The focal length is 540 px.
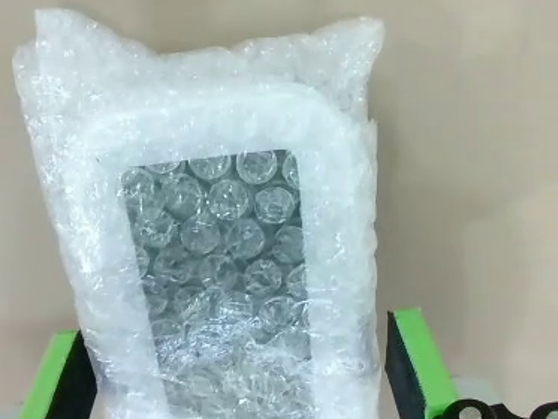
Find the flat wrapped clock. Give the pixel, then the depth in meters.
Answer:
[216, 310], 0.132 meters

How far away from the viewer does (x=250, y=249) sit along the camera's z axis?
12.8cm

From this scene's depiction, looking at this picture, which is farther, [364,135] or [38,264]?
[38,264]

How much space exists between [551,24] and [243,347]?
148 mm

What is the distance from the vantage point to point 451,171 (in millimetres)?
184

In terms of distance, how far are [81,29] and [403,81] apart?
0.101 m

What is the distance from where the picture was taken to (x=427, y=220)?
190 mm

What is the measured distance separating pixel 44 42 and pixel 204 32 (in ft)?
0.176

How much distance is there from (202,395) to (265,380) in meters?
0.017

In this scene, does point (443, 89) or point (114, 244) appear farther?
point (443, 89)

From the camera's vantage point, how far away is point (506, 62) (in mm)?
172

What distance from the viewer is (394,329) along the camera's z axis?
136 mm

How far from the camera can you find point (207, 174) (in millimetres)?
121

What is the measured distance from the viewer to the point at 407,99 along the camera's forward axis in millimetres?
174

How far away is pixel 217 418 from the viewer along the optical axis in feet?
0.472

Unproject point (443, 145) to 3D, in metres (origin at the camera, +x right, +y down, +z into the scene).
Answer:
(0.057, -0.021, 0.181)

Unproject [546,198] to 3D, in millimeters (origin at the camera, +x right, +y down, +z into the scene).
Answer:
(103, -3, 191)

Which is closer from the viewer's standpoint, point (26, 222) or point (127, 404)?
point (127, 404)
